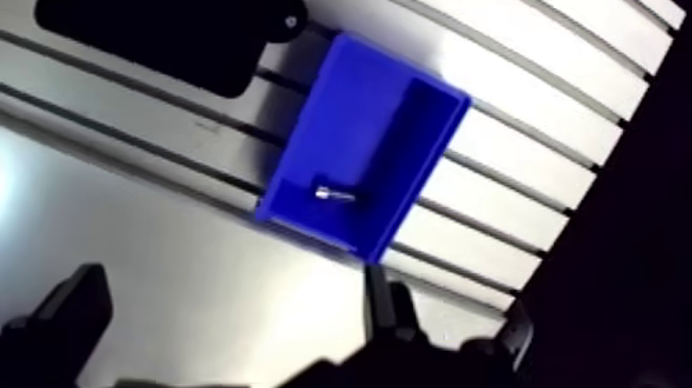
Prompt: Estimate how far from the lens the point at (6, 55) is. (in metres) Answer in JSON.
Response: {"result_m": 0.401}

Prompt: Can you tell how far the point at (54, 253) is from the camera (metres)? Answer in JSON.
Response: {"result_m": 0.478}

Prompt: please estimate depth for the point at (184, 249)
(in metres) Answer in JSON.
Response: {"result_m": 0.475}

